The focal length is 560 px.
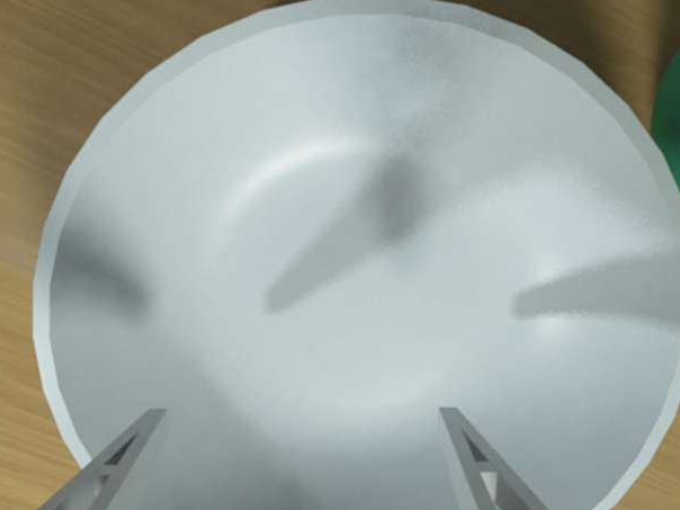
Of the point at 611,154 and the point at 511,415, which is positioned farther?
the point at 511,415

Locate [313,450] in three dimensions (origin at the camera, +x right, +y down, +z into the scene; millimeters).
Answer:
(-7, 49, 141)

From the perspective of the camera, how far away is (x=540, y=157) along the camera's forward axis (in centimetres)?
11.3

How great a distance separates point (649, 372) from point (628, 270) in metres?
0.02

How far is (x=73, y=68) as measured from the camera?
12.1 cm

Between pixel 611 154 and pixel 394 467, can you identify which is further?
pixel 394 467

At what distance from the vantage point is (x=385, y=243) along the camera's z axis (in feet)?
0.42

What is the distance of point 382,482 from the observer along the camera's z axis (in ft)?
0.46

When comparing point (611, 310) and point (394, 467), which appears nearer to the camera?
point (611, 310)

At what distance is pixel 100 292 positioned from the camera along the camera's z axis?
4.51 inches

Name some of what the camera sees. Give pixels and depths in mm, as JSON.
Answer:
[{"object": "bowl", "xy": [367, 270], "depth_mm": 130}]

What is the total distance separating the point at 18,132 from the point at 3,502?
0.329 ft

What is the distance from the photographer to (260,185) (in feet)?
0.40

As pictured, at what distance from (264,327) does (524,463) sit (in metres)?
0.07

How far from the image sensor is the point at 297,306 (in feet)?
0.43

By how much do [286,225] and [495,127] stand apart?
0.05 m

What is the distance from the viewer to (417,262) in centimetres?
13.0

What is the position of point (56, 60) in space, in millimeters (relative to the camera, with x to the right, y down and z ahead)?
(-61, -42, 120)
